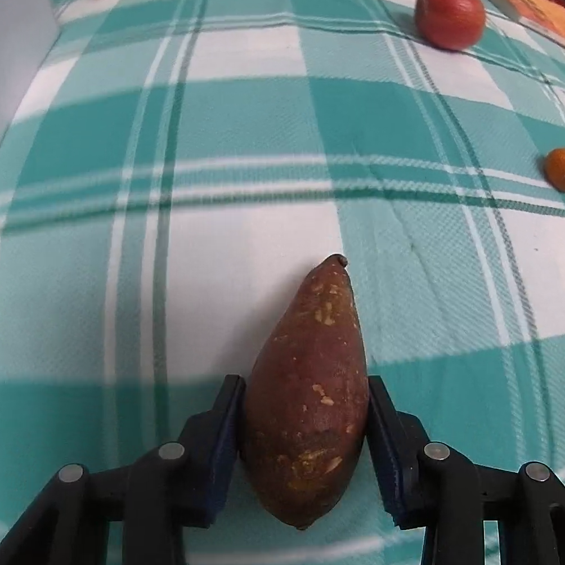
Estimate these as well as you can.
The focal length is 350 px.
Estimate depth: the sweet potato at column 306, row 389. 9.2 centimetres
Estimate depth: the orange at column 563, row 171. 17.5 centimetres
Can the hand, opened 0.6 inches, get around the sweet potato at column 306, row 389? no
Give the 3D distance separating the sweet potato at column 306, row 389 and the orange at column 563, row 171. 22.5 centimetres
